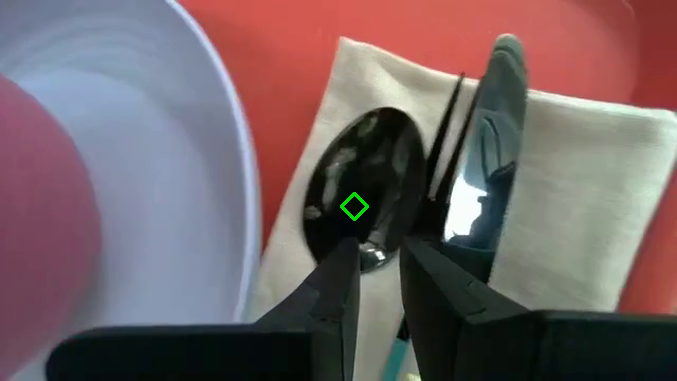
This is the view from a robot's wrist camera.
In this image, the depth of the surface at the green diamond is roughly 12 cm.
